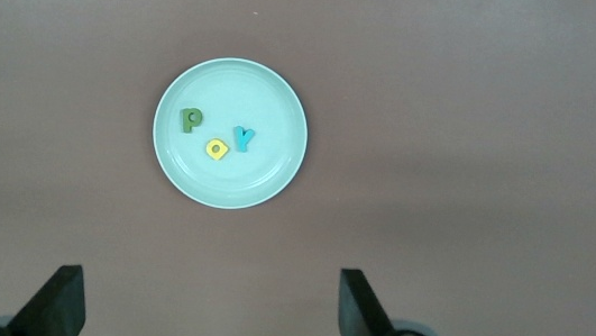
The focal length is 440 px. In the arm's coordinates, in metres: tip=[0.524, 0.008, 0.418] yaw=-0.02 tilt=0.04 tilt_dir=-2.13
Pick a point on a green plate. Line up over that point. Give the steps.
Green plate: pixel (269, 174)
Where the gripper would land: (239, 117)
Gap right in the image ≈ 0.041 m
Gap up in the image ≈ -0.077 m
Image right, in the arm's axes = (cos(yaw), sin(yaw)) = (cos(-0.02), sin(-0.02)) = (1.000, -0.020)
Image up, in the arm's axes = (-sin(yaw), cos(yaw)) = (0.020, 1.000)
Move = gap right * image right + gap up * image up = 0.041 * (1.000, -0.020) + (-0.077) * (0.020, 1.000) = (0.039, -0.078) m
New position = tip + move = (0.524, 0.008) + (0.039, -0.078) = (0.563, -0.070) m
Distance to move = sqrt(0.039^2 + (-0.078)^2) = 0.087 m
Already lined up (within 0.02 m)? 0.087 >= 0.02, so no
